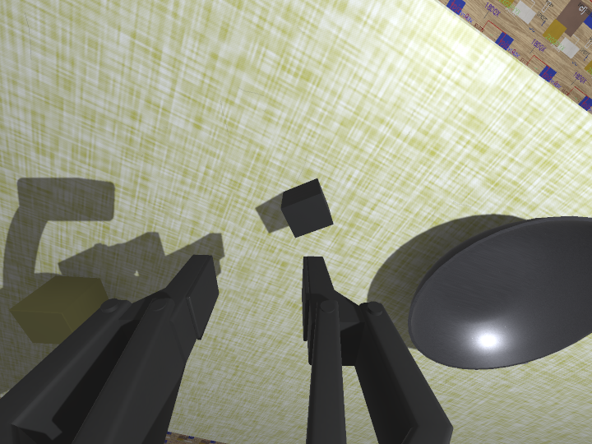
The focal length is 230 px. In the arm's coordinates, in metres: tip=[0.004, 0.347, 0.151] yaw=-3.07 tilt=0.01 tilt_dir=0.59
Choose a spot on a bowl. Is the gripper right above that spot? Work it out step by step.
Bowl: pixel (506, 295)
Spot straight below the gripper: (277, 193)
Error right in the picture: about 0.245 m
Error up in the picture: about -0.108 m
Picture right, in the arm's axes = (cos(yaw), sin(yaw)) = (cos(-3.07), sin(-3.07)) = (-0.997, -0.072)
Picture up, in the arm's axes = (-sin(yaw), cos(yaw)) = (0.072, -0.997)
Move = error right * picture right + error up * picture up = 0.245 * (-0.997, -0.072) + (-0.108) * (0.072, -0.997) = (-0.252, 0.090) m
Target = tip + move = (0.004, 0.347) + (-0.252, 0.090) = (-0.248, 0.437) m
Length of the move = sqrt((-0.252)^2 + 0.090^2) = 0.268 m
Lined up (within 0.02 m)? 0.268 >= 0.02, so no
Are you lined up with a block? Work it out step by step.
Block: pixel (306, 208)
Spot straight below the gripper: (277, 193)
Error right in the picture: about 0.024 m
Error up in the picture: about 0.002 m
Picture right, in the arm's axes = (cos(yaw), sin(yaw)) = (cos(-3.07), sin(-3.07)) = (-0.997, -0.072)
Picture up, in the arm's axes = (-sin(yaw), cos(yaw)) = (0.072, -0.997)
Move = error right * picture right + error up * picture up = 0.024 * (-0.997, -0.072) + 0.002 * (0.072, -0.997) = (-0.024, -0.004) m
Target = tip + move = (0.004, 0.347) + (-0.024, -0.004) = (-0.020, 0.343) m
Length of the move = sqrt((-0.024)^2 + (-0.004)^2) = 0.024 m
Lined up (within 0.02 m)? 0.024 >= 0.02, so no
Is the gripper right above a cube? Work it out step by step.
Cube: pixel (58, 307)
Spot straight below the gripper: (277, 193)
Error right in the picture: about -0.196 m
Error up in the picture: about -0.099 m
Picture right, in the arm's axes = (cos(yaw), sin(yaw)) = (cos(-3.07), sin(-3.07)) = (-0.997, -0.072)
Picture up, in the arm's axes = (-sin(yaw), cos(yaw)) = (0.072, -0.997)
Move = error right * picture right + error up * picture up = -0.196 * (-0.997, -0.072) + (-0.099) * (0.072, -0.997) = (0.188, 0.113) m
Target = tip + move = (0.004, 0.347) + (0.188, 0.113) = (0.192, 0.460) m
Length of the move = sqrt(0.188^2 + 0.113^2) = 0.219 m
Lined up (within 0.02 m)? 0.219 >= 0.02, so no
